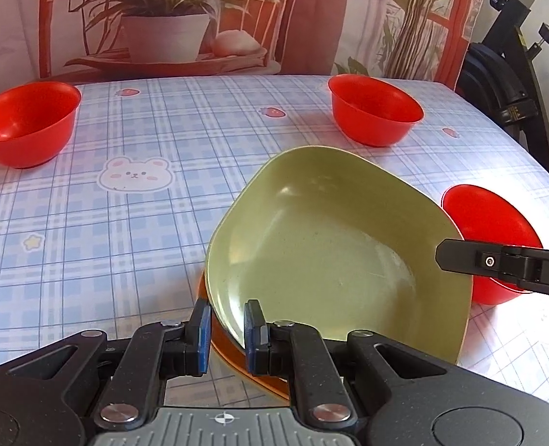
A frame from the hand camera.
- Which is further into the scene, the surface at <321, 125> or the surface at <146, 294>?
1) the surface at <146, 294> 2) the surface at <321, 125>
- 2) the surface at <321, 125>
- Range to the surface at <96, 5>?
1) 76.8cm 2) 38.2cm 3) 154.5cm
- 2) 38.2cm
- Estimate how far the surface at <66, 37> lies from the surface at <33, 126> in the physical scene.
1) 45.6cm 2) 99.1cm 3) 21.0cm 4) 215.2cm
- 3) 21.0cm
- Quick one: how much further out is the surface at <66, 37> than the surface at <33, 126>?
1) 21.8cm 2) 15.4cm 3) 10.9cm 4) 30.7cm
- 3) 10.9cm
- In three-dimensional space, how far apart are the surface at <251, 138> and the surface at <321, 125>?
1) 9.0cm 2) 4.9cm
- 1) 9.0cm
